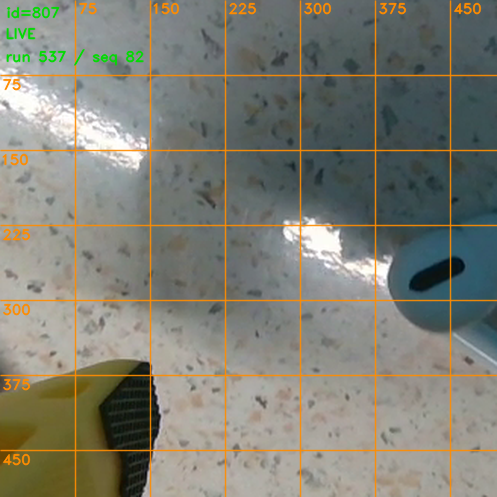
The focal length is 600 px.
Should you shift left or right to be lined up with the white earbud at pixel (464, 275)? To reach the white earbud at pixel (464, 275), the hand has to go right.
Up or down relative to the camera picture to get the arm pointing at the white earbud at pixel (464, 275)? To line up on the white earbud at pixel (464, 275), the camera view shows the gripper should go up.
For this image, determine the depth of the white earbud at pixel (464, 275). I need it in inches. Seen from the camera, the white earbud at pixel (464, 275) lies at a depth of 3.4 inches.
